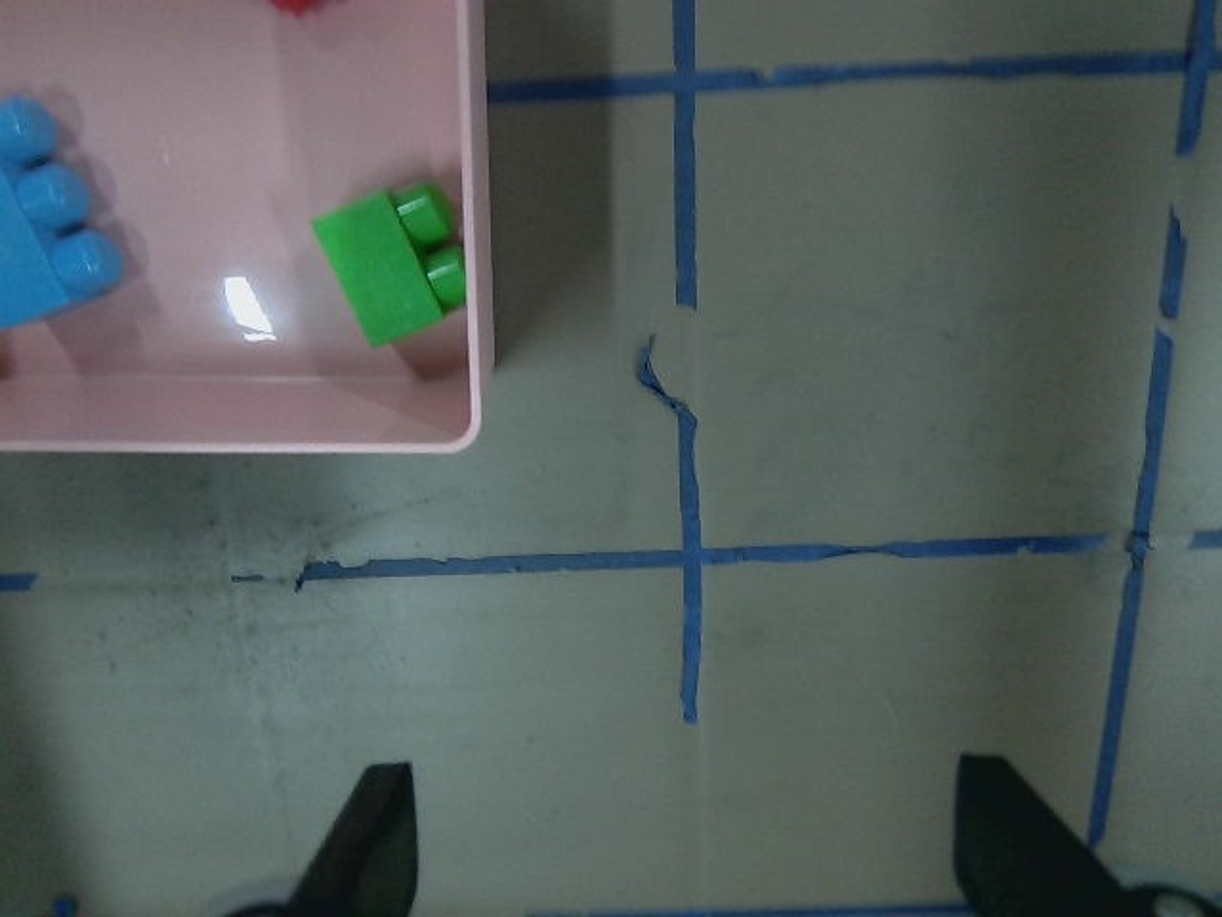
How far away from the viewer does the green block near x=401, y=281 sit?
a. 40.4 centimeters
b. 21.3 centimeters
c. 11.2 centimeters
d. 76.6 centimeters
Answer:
a
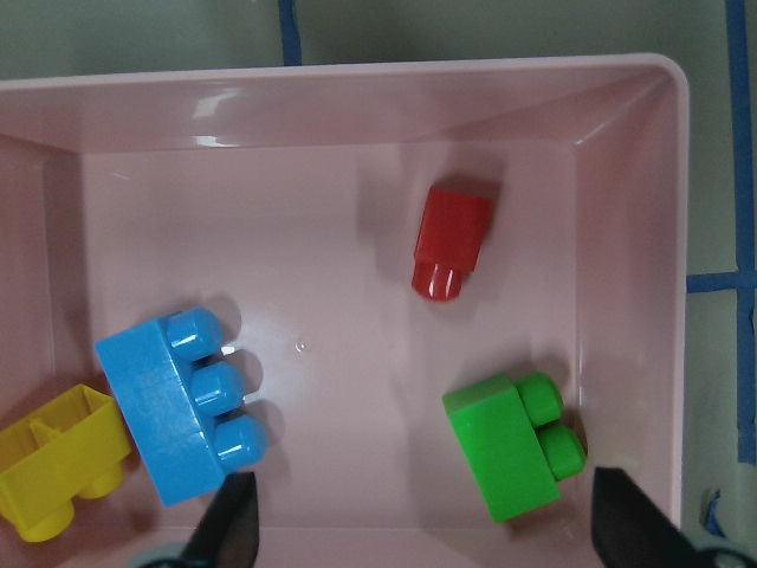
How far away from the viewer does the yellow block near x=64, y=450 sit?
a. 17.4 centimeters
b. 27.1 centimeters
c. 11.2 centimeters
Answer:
b
